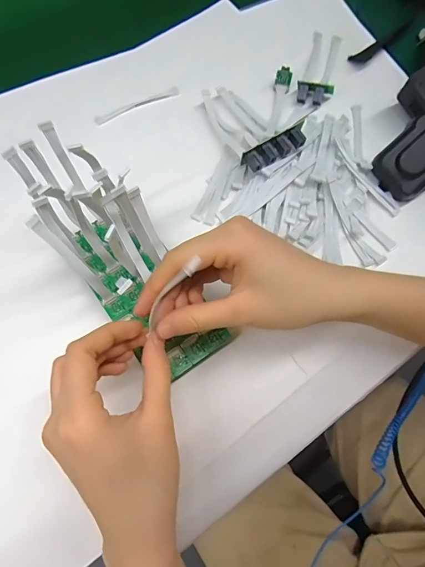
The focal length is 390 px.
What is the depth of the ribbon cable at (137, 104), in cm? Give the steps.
Opposite edges: (94, 122), (178, 90)
Actual span ≈ 9.2 cm
Span in pixels = √((178 − 94)² + (122 − 90)²) = 90 px
Depth = focal length × actual span / span in pixels = 390 × 9.2 / 90 = 39.9 cm
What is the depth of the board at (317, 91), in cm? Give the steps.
Opposite edges: (297, 89), (333, 94)
Actual span ≈ 3.7 cm
Span in pixels = √((333 − 297)² + (94 − 89)²) = 36 px
Depth = focal length × actual span / span in pixels = 390 × 3.7 / 36 = 40.1 cm
